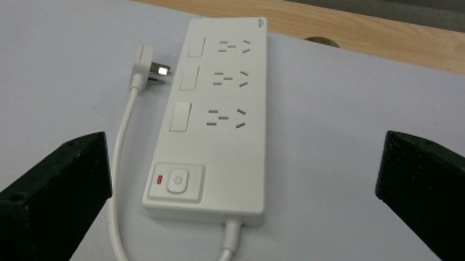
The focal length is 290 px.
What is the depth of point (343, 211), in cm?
20.7
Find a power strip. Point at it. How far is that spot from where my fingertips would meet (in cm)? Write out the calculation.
Where the fingertips would meet: pixel (239, 139), depth ~ 11.2 cm
Power strip: pixel (205, 181), depth ~ 20.5 cm
Ahead = object depth - fingertip depth = 20.5 - 11.2 = 9.3 cm
Right of the fingertips ~ -1.6 cm
Down from the fingertips ~ 3.6 cm
Straight-line distance = sqrt(ahead**2 + right**2 + down**2) = sqrt(9.3**2 + (-1.6)**2 + 3.6**2) = 10.1 cm
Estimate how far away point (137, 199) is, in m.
0.229
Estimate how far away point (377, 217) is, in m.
0.202
